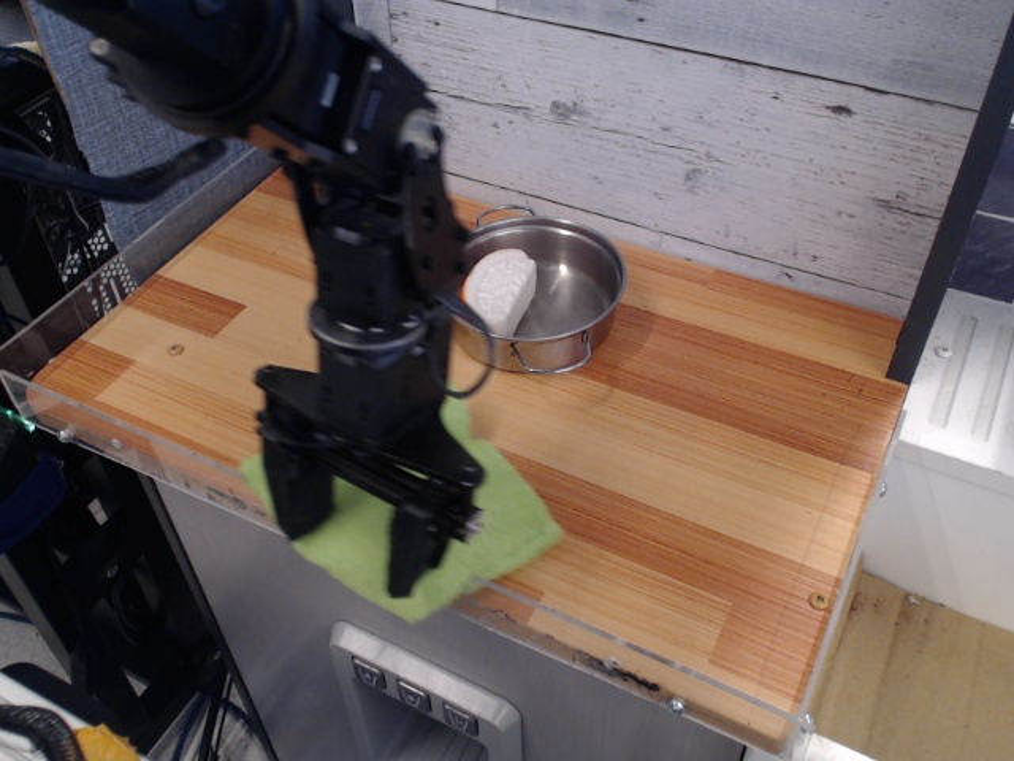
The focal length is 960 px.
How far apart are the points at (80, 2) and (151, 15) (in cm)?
1.4
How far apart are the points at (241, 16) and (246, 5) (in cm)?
0.3
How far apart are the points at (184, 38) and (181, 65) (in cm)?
1.7
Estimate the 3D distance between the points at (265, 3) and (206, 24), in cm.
1.6
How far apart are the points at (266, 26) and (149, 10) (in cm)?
2.9
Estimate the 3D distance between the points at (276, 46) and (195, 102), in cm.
2.2
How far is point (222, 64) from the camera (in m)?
0.202
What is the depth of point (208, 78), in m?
0.207
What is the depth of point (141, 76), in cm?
21.2
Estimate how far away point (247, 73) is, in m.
0.205
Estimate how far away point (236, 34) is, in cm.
20.3
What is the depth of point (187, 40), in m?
0.191
